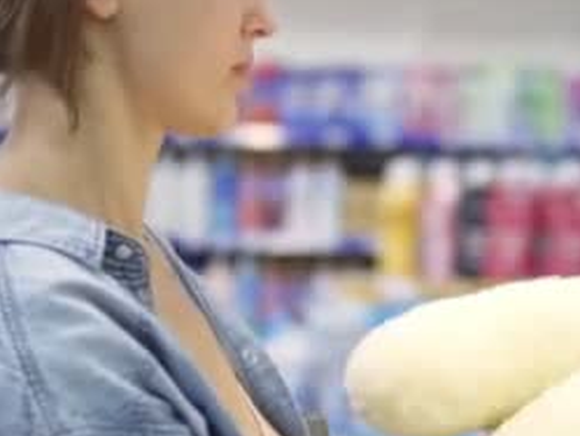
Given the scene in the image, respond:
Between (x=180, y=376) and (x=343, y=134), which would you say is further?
(x=343, y=134)

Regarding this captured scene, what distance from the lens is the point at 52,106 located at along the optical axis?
1.03 metres

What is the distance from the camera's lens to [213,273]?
470 centimetres

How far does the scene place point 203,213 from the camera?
473 centimetres

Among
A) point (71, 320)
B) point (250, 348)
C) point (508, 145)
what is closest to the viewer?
point (71, 320)

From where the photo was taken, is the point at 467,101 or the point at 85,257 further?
the point at 467,101

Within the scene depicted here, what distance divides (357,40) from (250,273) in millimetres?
962

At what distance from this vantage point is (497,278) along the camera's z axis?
4.36m

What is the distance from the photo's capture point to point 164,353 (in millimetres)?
969

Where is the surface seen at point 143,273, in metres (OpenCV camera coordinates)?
(-0.11, 0.04, 1.05)

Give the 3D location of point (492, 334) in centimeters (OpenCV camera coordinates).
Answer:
(17, 10, 118)

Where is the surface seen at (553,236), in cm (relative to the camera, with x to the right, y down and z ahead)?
(83, 6, 434)

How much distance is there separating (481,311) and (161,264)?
0.28 meters

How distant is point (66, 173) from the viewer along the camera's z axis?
104cm

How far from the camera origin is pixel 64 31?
99 centimetres

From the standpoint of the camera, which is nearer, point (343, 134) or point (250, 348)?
point (250, 348)

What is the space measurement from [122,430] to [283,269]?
13.0 ft

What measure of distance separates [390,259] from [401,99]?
54cm

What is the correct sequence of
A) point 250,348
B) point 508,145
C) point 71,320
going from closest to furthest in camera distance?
point 71,320 → point 250,348 → point 508,145

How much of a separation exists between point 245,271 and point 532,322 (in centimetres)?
355

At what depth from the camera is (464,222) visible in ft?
14.3

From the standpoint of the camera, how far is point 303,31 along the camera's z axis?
16.6 feet

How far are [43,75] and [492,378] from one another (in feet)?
1.48
